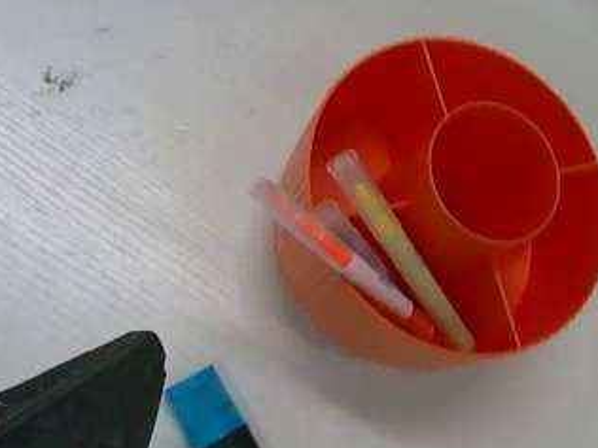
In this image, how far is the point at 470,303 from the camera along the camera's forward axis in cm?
32.5

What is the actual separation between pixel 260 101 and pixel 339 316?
0.472ft

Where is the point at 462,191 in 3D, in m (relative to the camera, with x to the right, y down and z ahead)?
(0.076, -0.015, 0.337)

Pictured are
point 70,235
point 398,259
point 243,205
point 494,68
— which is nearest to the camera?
point 398,259

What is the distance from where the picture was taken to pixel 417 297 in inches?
12.29

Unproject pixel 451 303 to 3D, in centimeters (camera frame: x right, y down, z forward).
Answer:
(6.9, 3.6, 32.9)

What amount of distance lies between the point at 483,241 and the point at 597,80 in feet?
0.826

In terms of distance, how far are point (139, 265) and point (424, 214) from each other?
0.150 meters

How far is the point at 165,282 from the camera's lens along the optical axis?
1.224ft

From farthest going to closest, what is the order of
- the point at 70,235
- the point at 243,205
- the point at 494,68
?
the point at 243,205
the point at 70,235
the point at 494,68

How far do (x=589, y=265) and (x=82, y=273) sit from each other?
0.239 m

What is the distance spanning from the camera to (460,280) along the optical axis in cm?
32.0

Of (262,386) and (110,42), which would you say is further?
(110,42)

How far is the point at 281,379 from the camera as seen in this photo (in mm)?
373

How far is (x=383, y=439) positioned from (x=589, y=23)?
12.43 inches

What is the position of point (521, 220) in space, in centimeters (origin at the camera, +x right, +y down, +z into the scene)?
(9.7, -0.2, 31.6)

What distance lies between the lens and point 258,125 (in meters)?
0.409

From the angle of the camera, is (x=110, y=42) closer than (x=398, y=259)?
No

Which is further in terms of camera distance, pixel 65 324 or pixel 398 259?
pixel 65 324

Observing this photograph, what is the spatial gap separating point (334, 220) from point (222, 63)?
160 mm

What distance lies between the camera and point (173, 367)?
362 mm

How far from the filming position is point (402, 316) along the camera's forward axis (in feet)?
1.016

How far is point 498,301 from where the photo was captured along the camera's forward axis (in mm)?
314
